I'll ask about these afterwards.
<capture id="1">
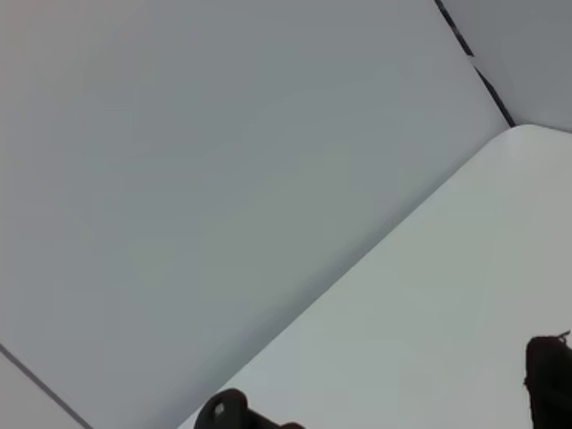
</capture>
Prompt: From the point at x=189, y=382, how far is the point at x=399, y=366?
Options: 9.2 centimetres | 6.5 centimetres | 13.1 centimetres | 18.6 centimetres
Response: 18.6 centimetres

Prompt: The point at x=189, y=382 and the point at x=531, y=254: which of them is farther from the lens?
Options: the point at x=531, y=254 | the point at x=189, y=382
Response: the point at x=189, y=382

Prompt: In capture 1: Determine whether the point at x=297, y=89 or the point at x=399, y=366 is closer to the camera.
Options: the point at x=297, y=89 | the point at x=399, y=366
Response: the point at x=399, y=366

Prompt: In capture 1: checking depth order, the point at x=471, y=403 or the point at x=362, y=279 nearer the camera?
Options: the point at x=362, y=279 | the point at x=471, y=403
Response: the point at x=471, y=403

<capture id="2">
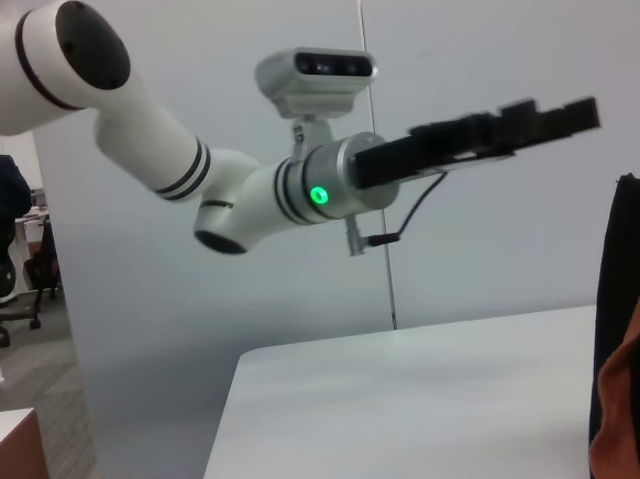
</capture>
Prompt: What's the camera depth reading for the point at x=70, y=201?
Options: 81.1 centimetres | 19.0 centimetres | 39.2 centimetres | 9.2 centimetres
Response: 81.1 centimetres

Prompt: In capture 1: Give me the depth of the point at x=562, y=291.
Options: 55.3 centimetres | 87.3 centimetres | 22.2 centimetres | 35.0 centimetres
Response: 55.3 centimetres

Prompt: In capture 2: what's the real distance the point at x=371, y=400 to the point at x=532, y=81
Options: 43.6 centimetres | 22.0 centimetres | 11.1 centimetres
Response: 43.6 centimetres

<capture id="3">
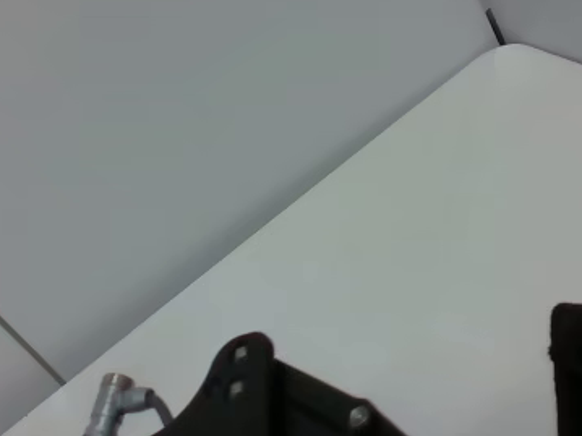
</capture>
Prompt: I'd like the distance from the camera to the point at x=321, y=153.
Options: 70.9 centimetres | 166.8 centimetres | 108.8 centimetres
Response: 70.9 centimetres

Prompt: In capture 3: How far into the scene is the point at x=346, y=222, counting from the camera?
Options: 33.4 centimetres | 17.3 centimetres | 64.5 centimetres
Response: 64.5 centimetres

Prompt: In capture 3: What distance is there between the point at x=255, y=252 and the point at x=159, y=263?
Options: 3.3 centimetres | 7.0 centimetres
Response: 7.0 centimetres

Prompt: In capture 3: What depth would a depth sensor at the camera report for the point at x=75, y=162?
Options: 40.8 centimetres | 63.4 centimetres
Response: 63.4 centimetres

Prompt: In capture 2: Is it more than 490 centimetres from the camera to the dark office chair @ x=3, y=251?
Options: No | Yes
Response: No

